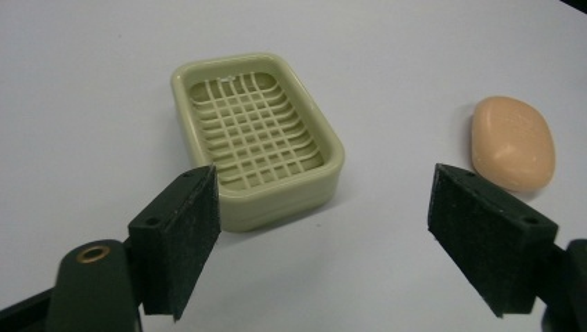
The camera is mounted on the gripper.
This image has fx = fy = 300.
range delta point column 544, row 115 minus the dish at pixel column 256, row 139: 0.080 metres
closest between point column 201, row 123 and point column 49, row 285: point column 49, row 285
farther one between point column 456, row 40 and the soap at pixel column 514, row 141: point column 456, row 40
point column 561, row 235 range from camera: 0.196 metres
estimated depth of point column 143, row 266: 0.066 metres
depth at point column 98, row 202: 0.175 metres
